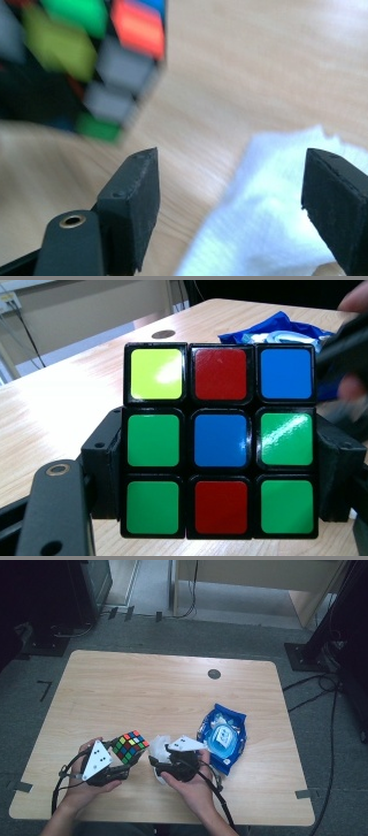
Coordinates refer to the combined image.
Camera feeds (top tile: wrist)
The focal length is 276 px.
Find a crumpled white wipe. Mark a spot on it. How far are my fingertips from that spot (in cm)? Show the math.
Where the fingertips would meet: at (231, 168), depth ≈ 11.2 cm
Crumpled white wipe: at (264, 221), depth ≈ 15.4 cm
Ahead = object depth − fingertip depth = 15.4 − 11.2 = 4.2 cm
Right of the fingertips ≈ 2.2 cm
Down from the fingertips ≈ 3.3 cm
Total distance = √(ahead² + right² + down²) = √(4.2² + 2.2² + 3.3²) = 5.8 cm
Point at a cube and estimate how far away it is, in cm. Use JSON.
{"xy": [67, 57], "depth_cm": 8.0}
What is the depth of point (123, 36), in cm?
8.1
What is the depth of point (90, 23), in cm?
7.6
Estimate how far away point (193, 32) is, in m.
0.30
